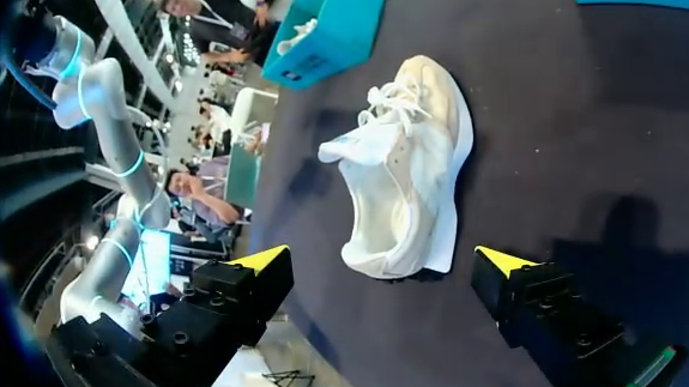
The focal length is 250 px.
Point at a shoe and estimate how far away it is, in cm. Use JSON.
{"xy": [403, 165], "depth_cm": 23.3}
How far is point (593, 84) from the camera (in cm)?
19.1
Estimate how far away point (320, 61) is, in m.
0.543
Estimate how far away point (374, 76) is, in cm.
47.5
